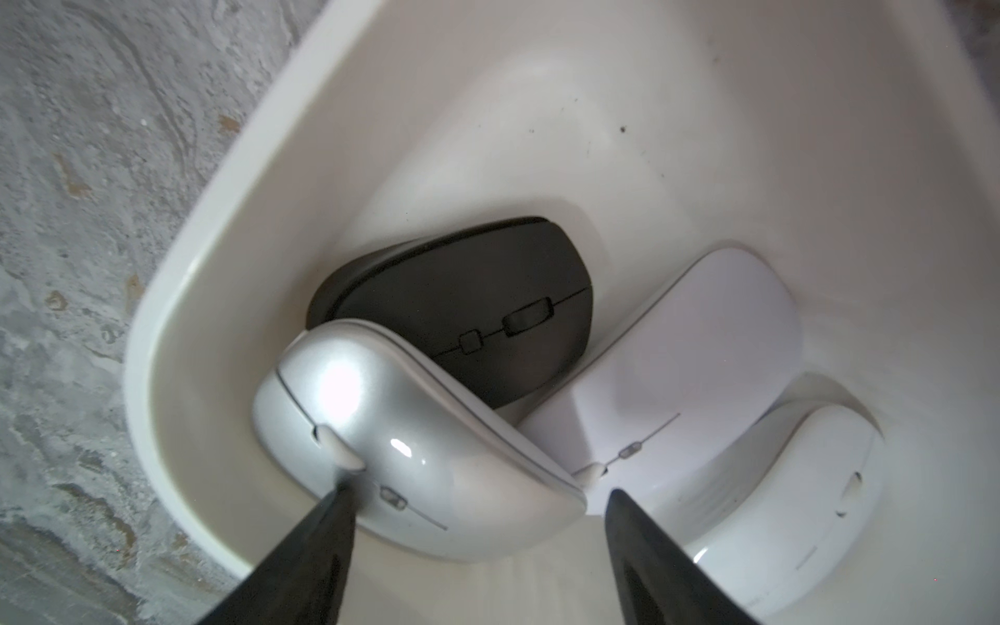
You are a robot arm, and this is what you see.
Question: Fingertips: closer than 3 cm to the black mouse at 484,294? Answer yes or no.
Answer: No.

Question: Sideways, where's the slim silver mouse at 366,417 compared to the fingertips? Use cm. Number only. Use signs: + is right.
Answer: -2.8

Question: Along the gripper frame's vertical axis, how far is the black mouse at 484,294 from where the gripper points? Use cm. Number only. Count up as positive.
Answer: 4.5

